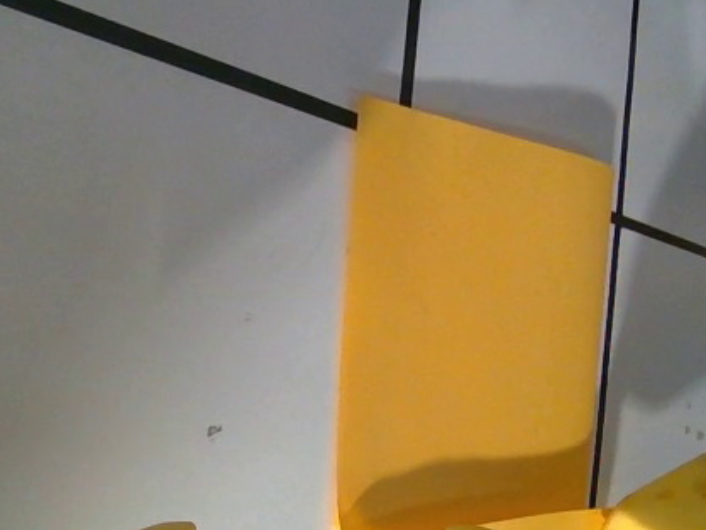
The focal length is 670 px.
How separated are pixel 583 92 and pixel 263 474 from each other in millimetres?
151

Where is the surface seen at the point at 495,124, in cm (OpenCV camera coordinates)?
(3.8, -3.7, 18.4)

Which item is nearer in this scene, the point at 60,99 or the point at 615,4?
the point at 60,99

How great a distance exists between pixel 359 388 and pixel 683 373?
16.1 cm

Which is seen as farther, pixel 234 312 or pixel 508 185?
pixel 508 185

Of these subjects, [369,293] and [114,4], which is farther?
[369,293]

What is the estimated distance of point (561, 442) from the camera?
202mm

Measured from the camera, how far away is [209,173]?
0.13 meters

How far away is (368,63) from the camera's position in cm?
15.5

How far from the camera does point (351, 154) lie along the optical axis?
5.94 inches

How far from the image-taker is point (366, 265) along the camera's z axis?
152 mm

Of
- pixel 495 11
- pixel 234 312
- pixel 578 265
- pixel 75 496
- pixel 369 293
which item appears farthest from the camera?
pixel 578 265

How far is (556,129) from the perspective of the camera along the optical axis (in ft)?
0.66

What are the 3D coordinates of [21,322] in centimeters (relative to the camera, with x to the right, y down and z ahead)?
(-5.4, 0.9, 10.4)

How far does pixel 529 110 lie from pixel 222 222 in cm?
10.4

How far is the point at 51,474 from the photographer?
106 millimetres

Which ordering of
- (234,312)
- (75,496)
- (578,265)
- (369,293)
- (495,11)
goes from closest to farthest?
(75,496)
(234,312)
(369,293)
(495,11)
(578,265)

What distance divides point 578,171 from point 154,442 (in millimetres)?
149

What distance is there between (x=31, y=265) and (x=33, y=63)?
3.3 cm

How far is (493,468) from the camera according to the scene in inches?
7.10

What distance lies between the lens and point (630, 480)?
230 millimetres

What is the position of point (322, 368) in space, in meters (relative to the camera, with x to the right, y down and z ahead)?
(-0.007, 0.022, 0.144)

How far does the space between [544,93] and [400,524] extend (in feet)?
0.41
